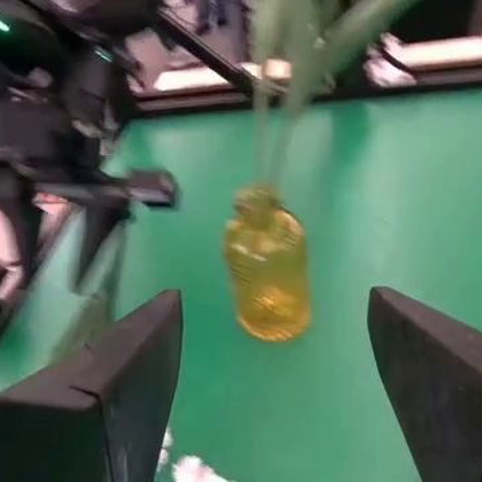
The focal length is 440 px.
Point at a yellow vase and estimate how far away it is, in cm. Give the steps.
Position in the image: (264, 232)
Edge pixels: (227, 266), (306, 259)
Size in pixels = √((306 − 227)² + (266 − 259)²) = 79 px
Physical size ≈ 6.0 cm
Depth = focal length × physical size ÷ size in pixels = 440 × 6.0 ÷ 79 = 33.4 cm
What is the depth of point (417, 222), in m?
0.440
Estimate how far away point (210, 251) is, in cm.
46.1
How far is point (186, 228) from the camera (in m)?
0.495
